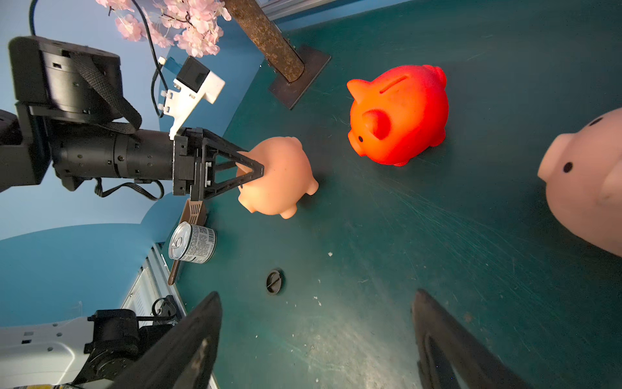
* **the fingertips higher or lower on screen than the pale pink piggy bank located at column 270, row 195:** lower
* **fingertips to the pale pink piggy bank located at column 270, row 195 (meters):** 0.230
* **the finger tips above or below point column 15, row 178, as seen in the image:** below
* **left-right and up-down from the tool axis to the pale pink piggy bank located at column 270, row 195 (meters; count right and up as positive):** (-0.058, -0.064)
